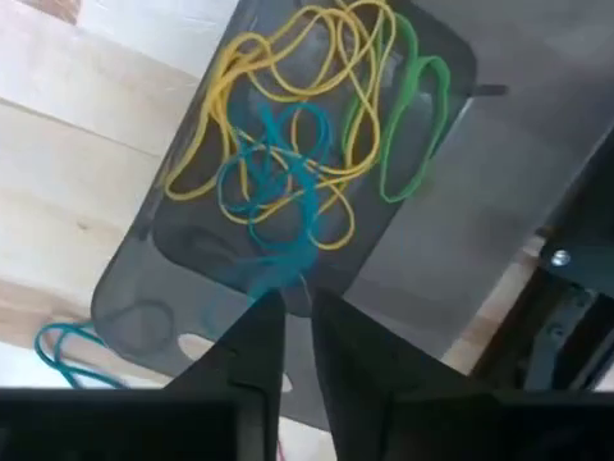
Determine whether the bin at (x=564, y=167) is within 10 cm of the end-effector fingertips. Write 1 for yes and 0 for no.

0

